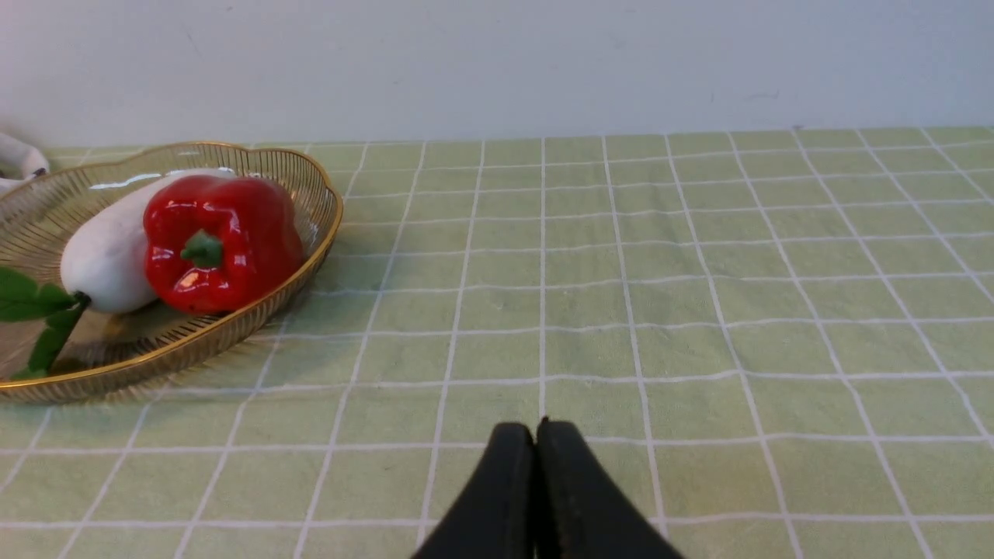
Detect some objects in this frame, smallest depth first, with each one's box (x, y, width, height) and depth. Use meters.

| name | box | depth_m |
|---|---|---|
| green leaf | [0, 267, 78, 55] | 0.346 |
| red bell pepper | [144, 175, 160, 139] | 0.355 |
| green leaf | [27, 300, 62, 76] | 0.358 |
| white eggplant | [61, 168, 175, 146] | 0.369 |

